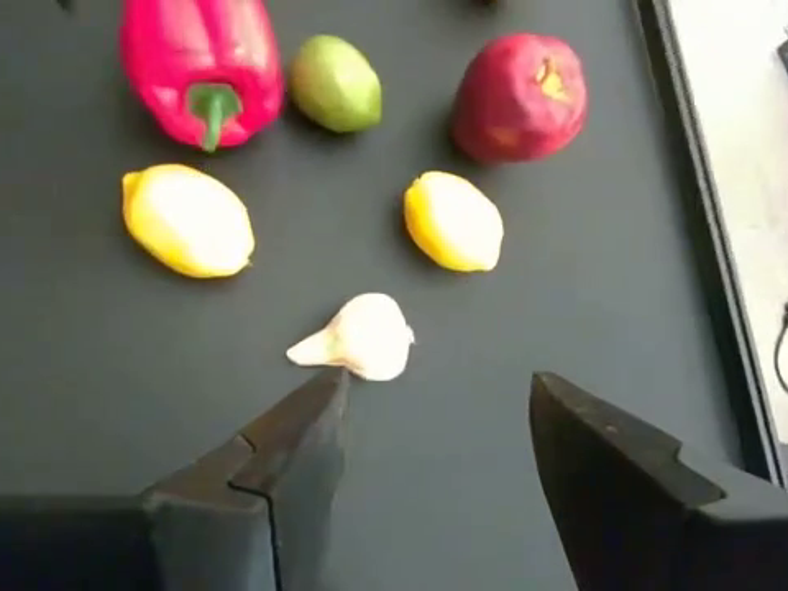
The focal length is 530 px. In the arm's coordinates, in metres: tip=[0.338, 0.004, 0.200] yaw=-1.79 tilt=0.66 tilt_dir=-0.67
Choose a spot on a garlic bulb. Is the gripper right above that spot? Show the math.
Garlic bulb: pixel (357, 335)
Spot straight below the gripper: (298, 408)
Error right in the image ≈ 0.024 m
Error up in the image ≈ 0.037 m
Image right, in the arm's axes = (cos(yaw), sin(yaw)) = (cos(-1.79), sin(-1.79)) = (-0.217, -0.976)
Image up, in the arm's axes = (-sin(yaw), cos(yaw)) = (0.976, -0.217)
Move = error right × image right + error up × image up = 0.024 × (-0.217, -0.976) + 0.037 × (0.976, -0.217) = (0.031, -0.031) m
Target = tip + move = (0.338, 0.004) + (0.031, -0.031) = (0.369, -0.027) m
Length of the move = √(0.031² + (-0.031)²) = 0.044 m
Lined up (within 0.02 m)? 0.044 ≥ 0.02, so no
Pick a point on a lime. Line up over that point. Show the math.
Lime: pixel (335, 82)
Spot straight below the gripper: (298, 408)
Error right in the image ≈ 0.006 m
Error up in the image ≈ 0.179 m
Image right, in the arm's axes = (cos(yaw), sin(yaw)) = (cos(-1.79), sin(-1.79)) = (-0.217, -0.976)
Image up, in the arm's axes = (-sin(yaw), cos(yaw)) = (0.976, -0.217)
Move = error right × image right + error up × image up = 0.006 × (-0.217, -0.976) + 0.179 × (0.976, -0.217) = (0.173, -0.045) m
Target = tip + move = (0.338, 0.004) + (0.173, -0.045) = (0.511, -0.041) m
Length of the move = √(0.173² + (-0.045)²) = 0.179 m
Already lined up (within 0.02 m)? 0.179 ≥ 0.02, so no
